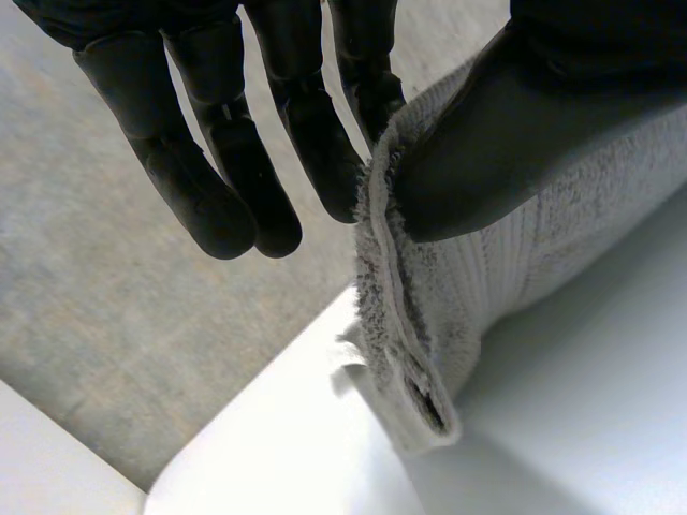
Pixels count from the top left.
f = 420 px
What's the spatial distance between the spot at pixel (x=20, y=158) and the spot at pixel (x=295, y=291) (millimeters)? 369 millimeters
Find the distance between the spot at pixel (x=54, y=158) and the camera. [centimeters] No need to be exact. 50 centimeters
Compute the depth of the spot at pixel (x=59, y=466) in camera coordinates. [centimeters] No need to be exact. 45 centimeters
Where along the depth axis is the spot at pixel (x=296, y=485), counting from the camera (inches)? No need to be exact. 13 inches
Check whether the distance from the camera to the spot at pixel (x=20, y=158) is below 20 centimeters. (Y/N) N
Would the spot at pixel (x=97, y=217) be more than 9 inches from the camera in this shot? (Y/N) Y
